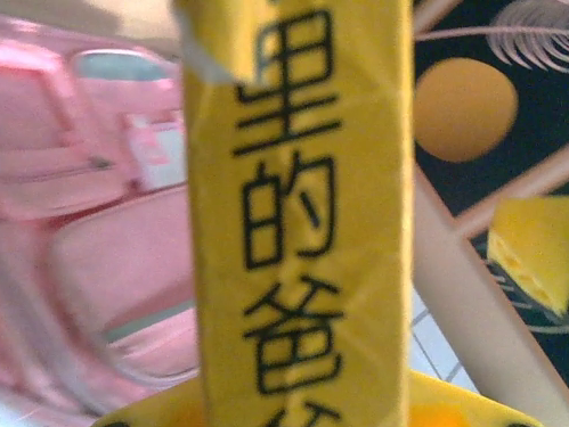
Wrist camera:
the spot at (497, 380) camera distance: 76.5 centimetres
extra depth of the spot at (159, 16) over the spot at (138, 298): 29.5 centimetres
farther target (the spot at (422, 355), the spot at (160, 139)): the spot at (422, 355)
the spot at (543, 88) observed depth: 70.1 centimetres
the spot at (543, 88) → the spot at (160, 139) length: 61.0 centimetres
distance the spot at (119, 350) to the spot at (497, 380): 69.8 centimetres
direct distance the spot at (138, 298)–the spot at (422, 355): 49.9 centimetres
the spot at (119, 350) distance from lens: 30.0 centimetres
